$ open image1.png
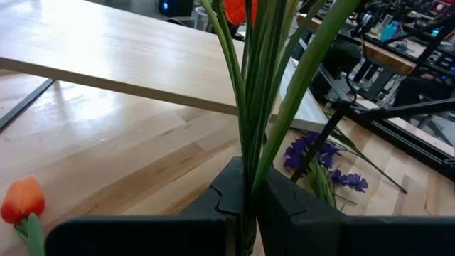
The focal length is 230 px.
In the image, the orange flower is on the left.
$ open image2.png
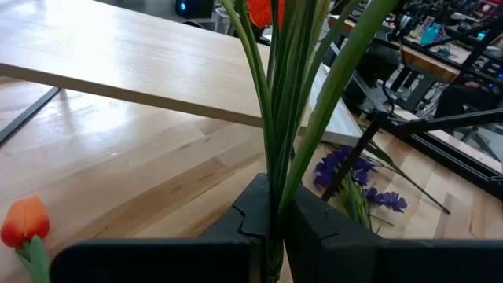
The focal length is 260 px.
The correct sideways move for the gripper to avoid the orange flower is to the right.
